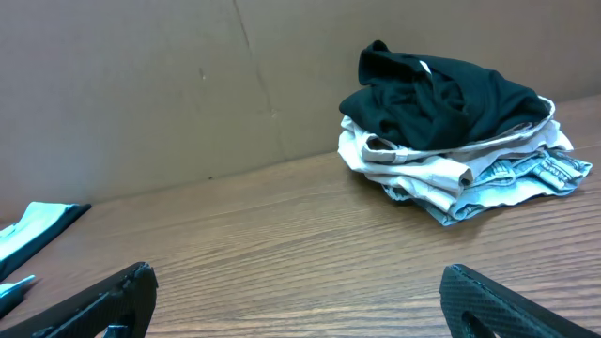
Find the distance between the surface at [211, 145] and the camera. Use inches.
Its depth is about 25.2 in.
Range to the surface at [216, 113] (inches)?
23.5 in from the camera.
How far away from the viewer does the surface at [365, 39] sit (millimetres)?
It's 516 mm away.
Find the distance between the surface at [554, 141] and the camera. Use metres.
The surface at [554, 141] sits about 0.350 m away.
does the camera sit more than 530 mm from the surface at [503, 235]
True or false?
False.
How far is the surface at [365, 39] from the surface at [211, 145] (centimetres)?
They're about 36.4 cm apart.
